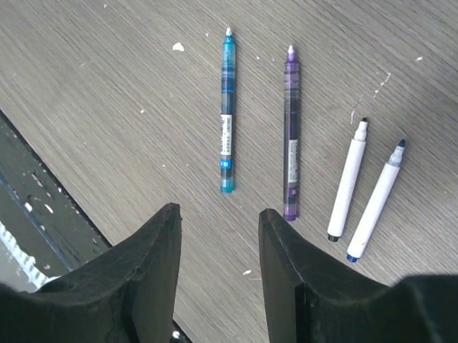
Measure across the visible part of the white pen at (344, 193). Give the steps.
Real size ≈ 8.4 cm
Edge pixels: (332, 240), (364, 118)
Size in pixels = sqrt((364 - 332)^2 + (240 - 118)^2) = 126 px
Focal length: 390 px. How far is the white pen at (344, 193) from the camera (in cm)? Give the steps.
Distance = focal length * real size / size in pixels = 390 * 8.4 / 126 = 26.0 cm
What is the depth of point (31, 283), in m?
0.447
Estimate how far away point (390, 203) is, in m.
0.252
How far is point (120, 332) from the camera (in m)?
0.064
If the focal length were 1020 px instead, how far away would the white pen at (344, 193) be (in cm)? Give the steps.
Distance = focal length * real size / size in pixels = 1020 * 8.4 / 126 = 68.0 cm
